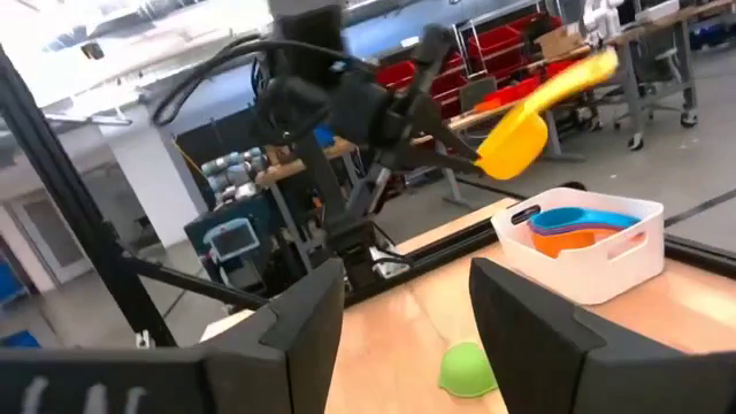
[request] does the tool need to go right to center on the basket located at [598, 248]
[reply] yep
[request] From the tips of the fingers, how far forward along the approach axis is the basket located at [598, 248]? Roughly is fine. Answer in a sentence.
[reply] That'd be 27 cm.
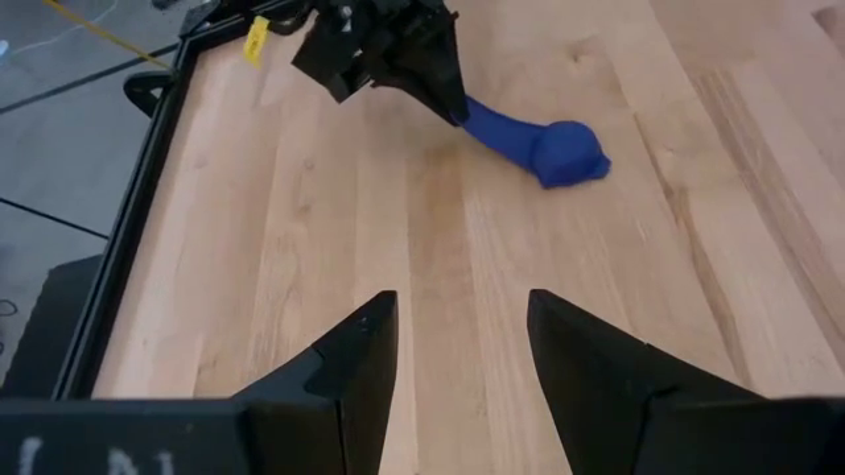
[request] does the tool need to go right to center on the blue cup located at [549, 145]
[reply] yep
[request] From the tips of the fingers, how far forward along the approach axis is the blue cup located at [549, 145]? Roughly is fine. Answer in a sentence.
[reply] That'd be 22 cm.
